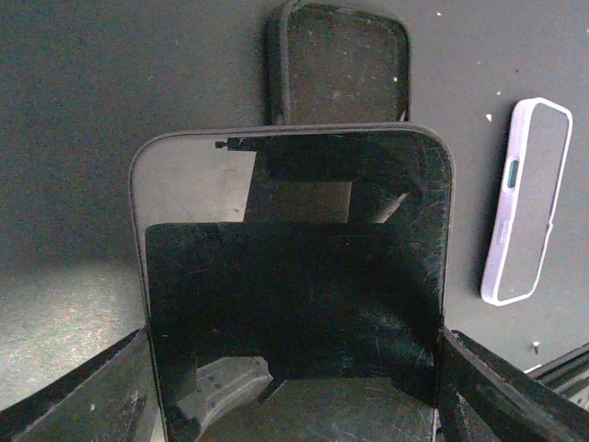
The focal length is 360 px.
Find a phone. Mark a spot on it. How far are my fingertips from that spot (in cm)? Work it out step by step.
Where the fingertips would meet: at (297, 349), depth: about 9.6 cm
Phone: at (540, 129), depth: about 25.6 cm
Ahead = object depth - fingertip depth = 25.6 - 9.6 = 16.0 cm
Right of the fingertips: about 17.5 cm
Down from the fingertips: about -10.1 cm
Straight-line distance = sqrt(ahead^2 + right^2 + down^2) = sqrt(16.0^2 + 17.5^2 + (-10.1)^2) = 25.8 cm
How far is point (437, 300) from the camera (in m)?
0.09
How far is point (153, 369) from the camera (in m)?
0.07
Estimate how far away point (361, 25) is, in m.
0.16
